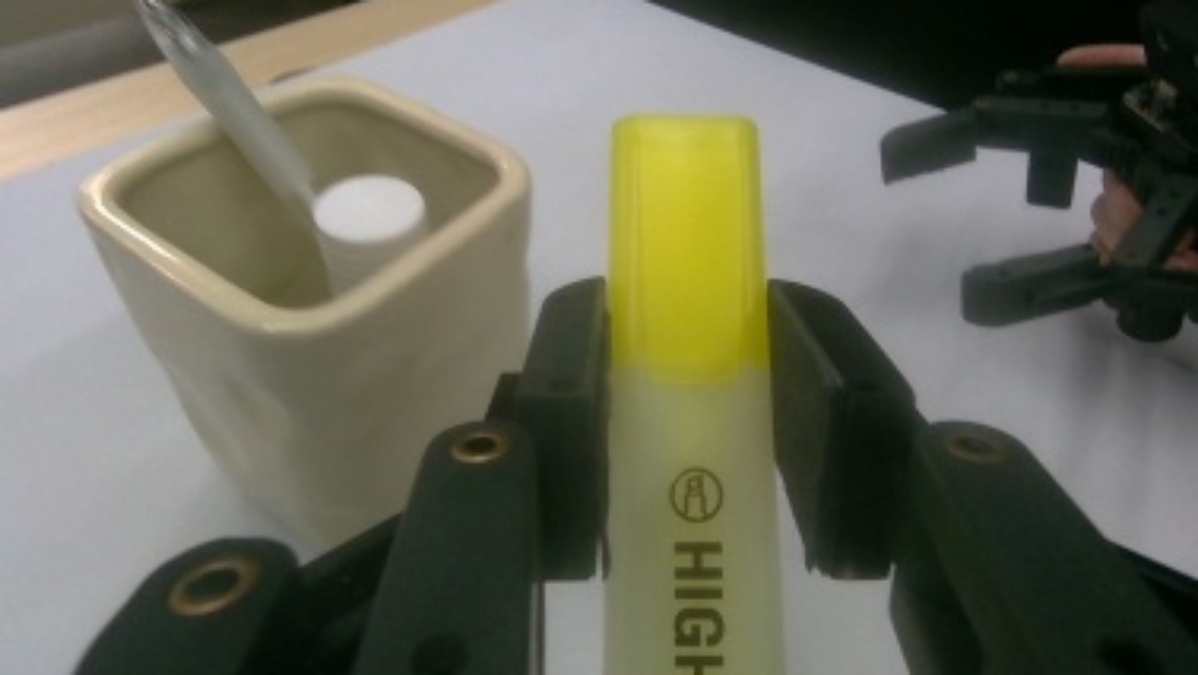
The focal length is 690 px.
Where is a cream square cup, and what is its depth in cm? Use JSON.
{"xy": [324, 381], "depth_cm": 14.0}
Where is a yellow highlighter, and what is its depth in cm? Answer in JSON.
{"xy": [692, 546], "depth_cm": 7.8}
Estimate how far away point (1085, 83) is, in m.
0.27
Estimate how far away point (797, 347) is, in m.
0.08
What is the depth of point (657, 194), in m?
0.09
